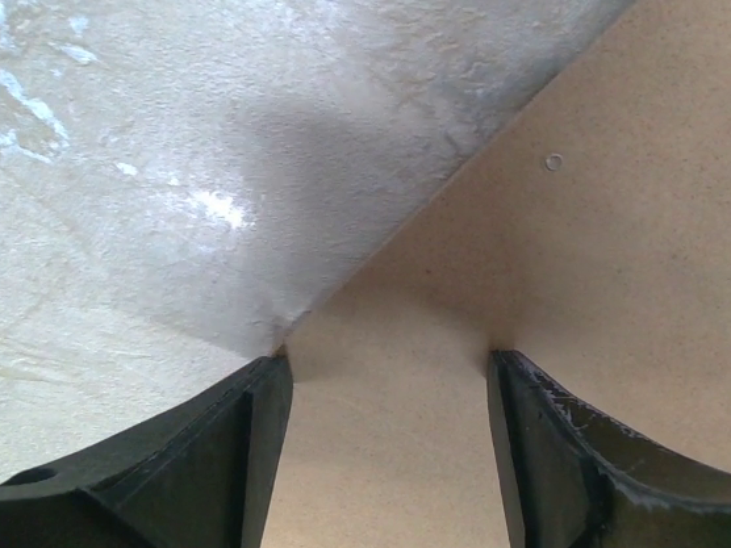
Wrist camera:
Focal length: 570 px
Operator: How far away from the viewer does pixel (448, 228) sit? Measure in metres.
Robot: The camera is 0.13 metres from pixel (448, 228).
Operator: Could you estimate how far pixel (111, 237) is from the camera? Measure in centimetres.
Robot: It's roughly 14 centimetres from the lens.
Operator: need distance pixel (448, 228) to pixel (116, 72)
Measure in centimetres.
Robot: Close to 8 centimetres.
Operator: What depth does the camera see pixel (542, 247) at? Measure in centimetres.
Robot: Pixel (542, 247) sits about 13 centimetres away.
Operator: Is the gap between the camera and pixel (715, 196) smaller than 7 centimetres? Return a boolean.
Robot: False
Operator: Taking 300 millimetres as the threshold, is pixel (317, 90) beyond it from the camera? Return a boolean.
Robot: False
